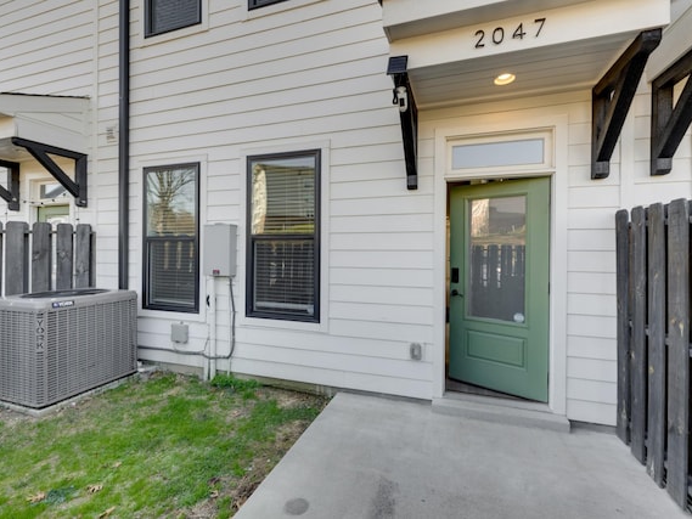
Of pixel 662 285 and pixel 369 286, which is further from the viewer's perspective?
pixel 369 286

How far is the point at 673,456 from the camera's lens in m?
1.71

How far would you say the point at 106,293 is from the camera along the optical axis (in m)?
3.62

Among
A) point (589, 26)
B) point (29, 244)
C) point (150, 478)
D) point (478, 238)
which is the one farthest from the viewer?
point (29, 244)

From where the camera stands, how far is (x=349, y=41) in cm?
315

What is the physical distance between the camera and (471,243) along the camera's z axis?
9.79ft

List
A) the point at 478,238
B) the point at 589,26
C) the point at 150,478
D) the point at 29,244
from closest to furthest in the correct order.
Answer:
the point at 589,26 < the point at 150,478 < the point at 478,238 < the point at 29,244

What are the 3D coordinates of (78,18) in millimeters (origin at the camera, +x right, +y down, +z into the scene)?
(-3319, -3002, 4414)

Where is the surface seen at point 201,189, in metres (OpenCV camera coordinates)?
(-1.56, -0.77, 3.78)

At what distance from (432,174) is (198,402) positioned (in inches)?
115

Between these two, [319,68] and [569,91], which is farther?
[319,68]

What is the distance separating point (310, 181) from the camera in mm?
3353

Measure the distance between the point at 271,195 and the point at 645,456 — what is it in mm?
3555

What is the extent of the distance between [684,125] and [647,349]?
1.45 m

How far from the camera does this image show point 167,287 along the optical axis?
406 centimetres

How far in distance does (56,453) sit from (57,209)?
3675 mm

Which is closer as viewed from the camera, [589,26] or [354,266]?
[589,26]

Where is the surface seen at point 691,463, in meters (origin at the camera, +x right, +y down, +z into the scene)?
(1.78, 1.05, 1.66)

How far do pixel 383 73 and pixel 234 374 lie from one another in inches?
130

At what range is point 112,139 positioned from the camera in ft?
13.9

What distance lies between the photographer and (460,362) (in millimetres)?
3092

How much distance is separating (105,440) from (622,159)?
430cm

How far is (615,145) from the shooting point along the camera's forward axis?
237 cm
